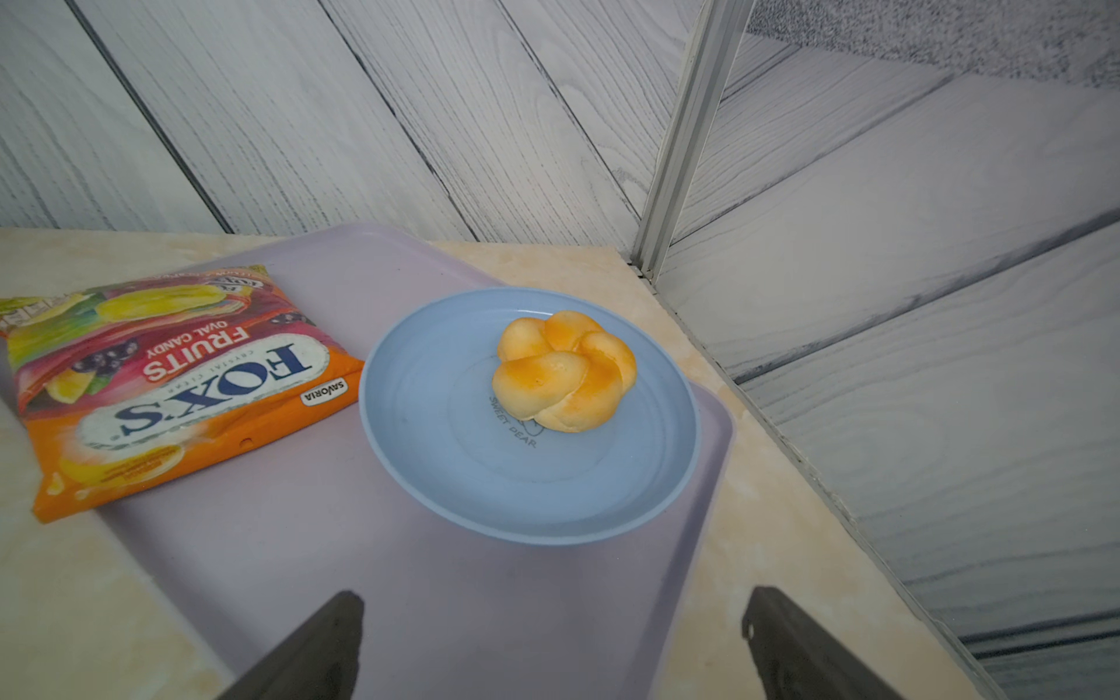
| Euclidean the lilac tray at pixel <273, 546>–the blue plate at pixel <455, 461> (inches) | 3.1 |
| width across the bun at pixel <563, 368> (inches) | 3.1 |
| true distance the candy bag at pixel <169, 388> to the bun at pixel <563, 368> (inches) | 7.1 |
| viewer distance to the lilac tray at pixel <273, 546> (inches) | 6.3 |
